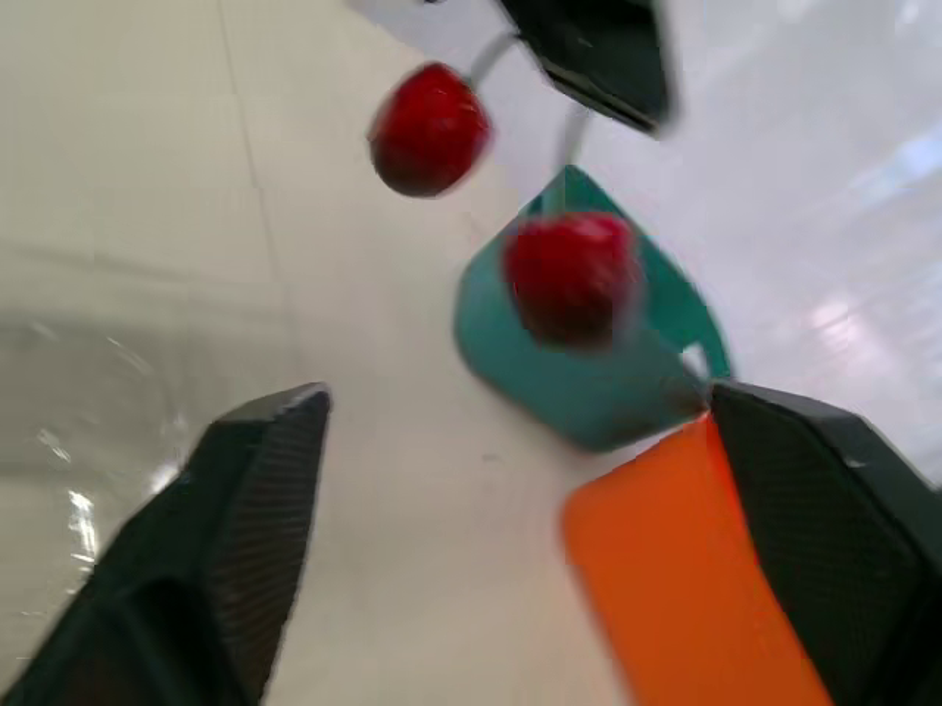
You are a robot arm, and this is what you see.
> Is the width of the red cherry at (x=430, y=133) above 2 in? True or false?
False.
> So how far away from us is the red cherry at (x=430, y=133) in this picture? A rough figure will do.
14 cm.
